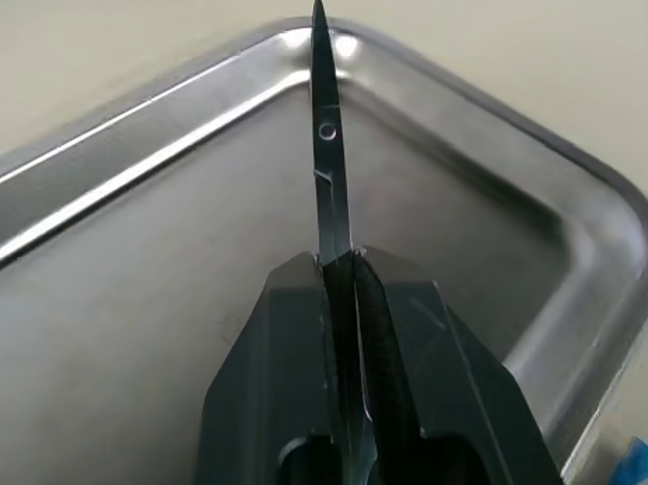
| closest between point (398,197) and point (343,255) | point (343,255) |
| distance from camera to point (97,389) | 190 millimeters |
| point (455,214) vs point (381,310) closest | point (381,310) |
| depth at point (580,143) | 282 millimeters |
